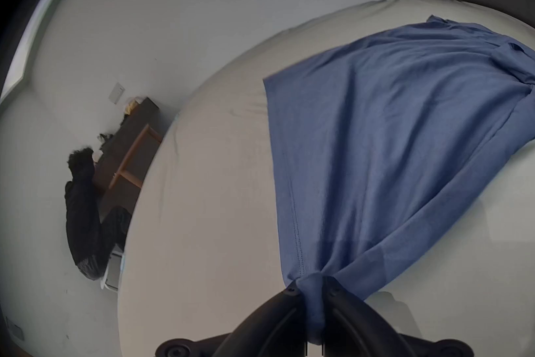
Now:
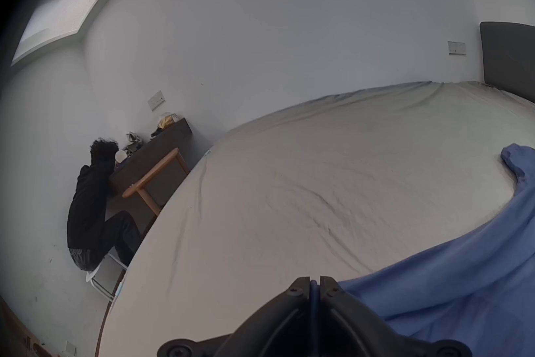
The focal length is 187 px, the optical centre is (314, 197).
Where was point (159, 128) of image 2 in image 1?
[125, 115]
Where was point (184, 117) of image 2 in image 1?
[147, 96]
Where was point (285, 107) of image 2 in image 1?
[242, 53]
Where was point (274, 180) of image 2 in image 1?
[238, 98]
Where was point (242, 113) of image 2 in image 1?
[201, 71]
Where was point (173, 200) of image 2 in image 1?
[153, 163]
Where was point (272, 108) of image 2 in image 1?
[229, 57]
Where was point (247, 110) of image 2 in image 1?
[205, 67]
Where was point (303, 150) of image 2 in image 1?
[262, 71]
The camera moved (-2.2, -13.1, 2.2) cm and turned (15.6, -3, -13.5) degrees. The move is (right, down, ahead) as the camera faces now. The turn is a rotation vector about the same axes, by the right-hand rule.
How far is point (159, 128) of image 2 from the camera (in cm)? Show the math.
In image 1: (125, 115)
Lens distortion: too large to triangulate
Depth ~ 95.7 cm
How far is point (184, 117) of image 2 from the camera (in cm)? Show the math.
In image 1: (147, 96)
Lens distortion: too large to triangulate
Depth ~ 106.9 cm
